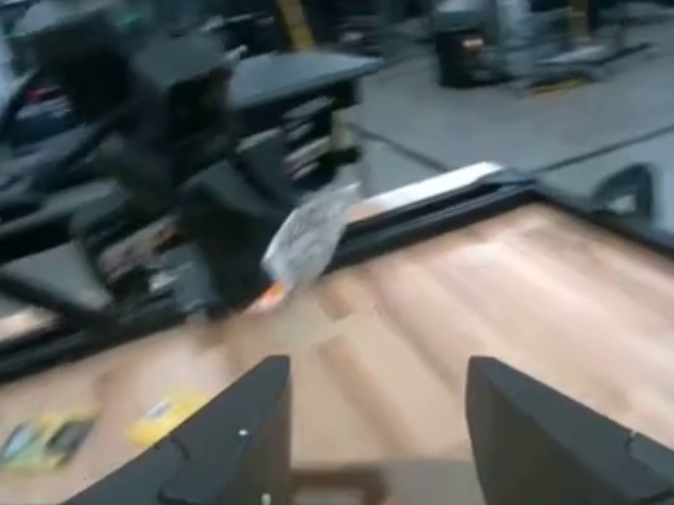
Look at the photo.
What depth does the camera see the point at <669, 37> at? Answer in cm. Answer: 525.6 cm
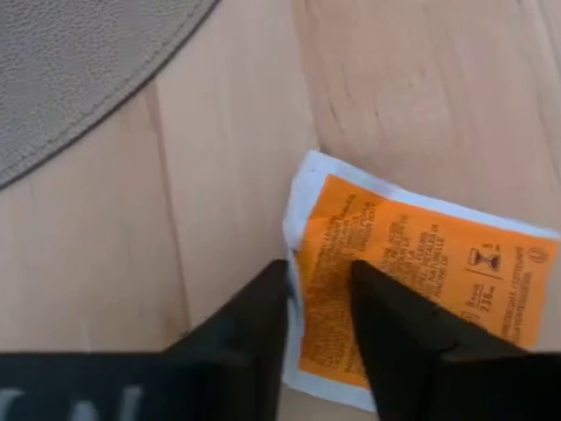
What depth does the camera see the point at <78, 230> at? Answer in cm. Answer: 9.8 cm
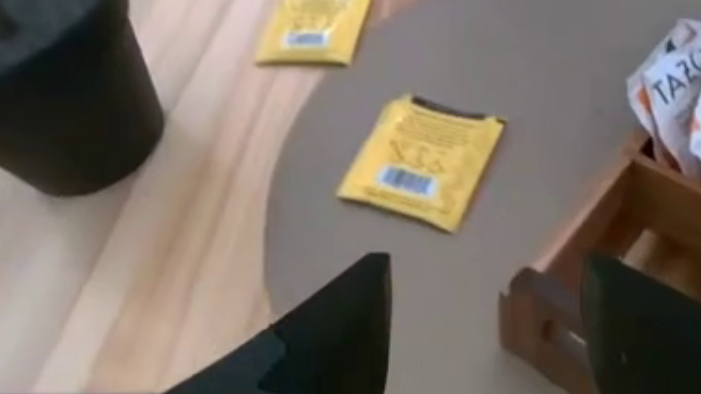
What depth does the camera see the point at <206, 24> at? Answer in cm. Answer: 42.4 cm
